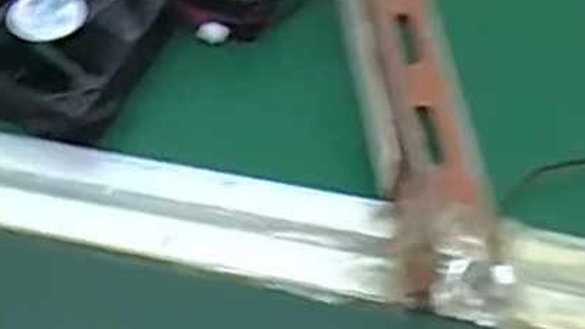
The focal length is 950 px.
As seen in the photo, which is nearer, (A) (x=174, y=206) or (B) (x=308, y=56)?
(A) (x=174, y=206)

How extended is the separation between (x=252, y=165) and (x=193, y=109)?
0.131 feet

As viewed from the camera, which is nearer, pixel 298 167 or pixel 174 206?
pixel 174 206

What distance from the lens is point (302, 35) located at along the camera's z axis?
0.442m

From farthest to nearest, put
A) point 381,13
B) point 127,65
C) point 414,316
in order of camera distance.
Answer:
point 381,13 > point 127,65 > point 414,316

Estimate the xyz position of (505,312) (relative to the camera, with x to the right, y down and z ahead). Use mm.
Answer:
(72, 51, 342)

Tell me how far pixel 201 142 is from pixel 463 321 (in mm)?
145

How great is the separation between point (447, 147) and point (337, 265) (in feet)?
0.225

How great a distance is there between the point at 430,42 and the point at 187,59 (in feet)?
0.332

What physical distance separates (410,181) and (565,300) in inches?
2.69

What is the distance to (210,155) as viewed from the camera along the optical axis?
428 millimetres

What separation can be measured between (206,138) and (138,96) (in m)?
0.039

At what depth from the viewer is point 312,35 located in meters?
0.444

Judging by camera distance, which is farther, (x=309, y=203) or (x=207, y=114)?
(x=207, y=114)

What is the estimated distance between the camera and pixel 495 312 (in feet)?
1.120

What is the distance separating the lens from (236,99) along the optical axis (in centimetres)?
43.2

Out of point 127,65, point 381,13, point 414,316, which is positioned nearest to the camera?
point 414,316

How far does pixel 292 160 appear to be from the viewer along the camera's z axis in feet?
1.466

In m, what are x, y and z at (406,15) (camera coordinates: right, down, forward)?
(0.046, -0.062, 0.424)

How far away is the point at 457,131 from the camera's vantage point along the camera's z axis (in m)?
0.388

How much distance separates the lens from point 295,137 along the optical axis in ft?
1.465

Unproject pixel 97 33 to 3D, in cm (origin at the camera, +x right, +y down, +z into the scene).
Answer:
(-8.3, -5.6, 40.4)

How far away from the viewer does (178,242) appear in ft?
1.139
